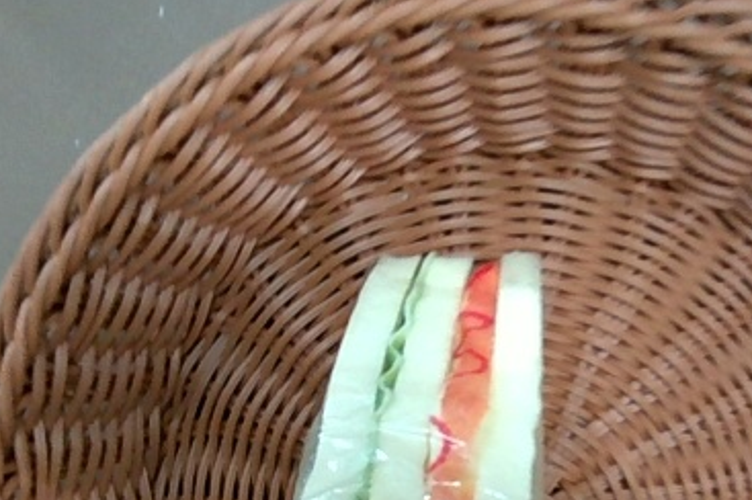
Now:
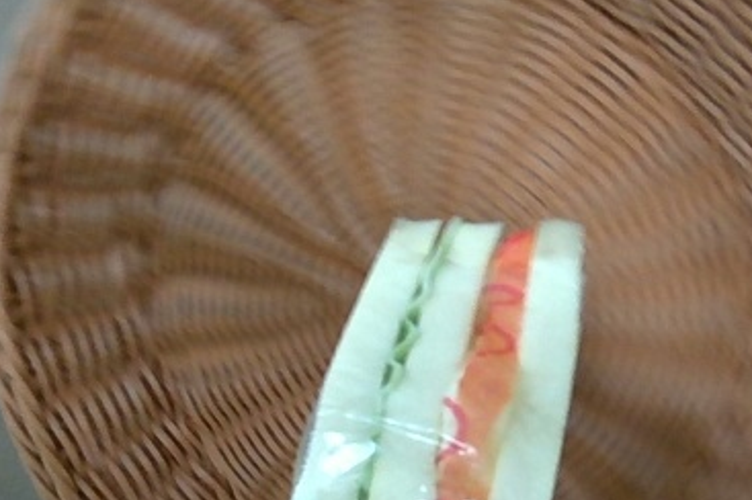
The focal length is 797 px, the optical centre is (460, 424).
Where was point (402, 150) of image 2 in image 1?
hidden
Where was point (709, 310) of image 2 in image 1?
out of view
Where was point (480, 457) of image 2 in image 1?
moved
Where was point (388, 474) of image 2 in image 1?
moved
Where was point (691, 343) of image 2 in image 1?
out of view
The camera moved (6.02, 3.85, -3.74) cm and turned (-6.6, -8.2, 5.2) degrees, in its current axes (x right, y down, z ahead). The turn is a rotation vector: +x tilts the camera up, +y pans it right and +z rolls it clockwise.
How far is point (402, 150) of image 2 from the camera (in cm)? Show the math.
In image 1: hidden, so can't triangulate
Depth ≈ 26.9 cm
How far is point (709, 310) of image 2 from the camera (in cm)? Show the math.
In image 1: out of view, so can't triangulate
Depth ≈ 26.6 cm
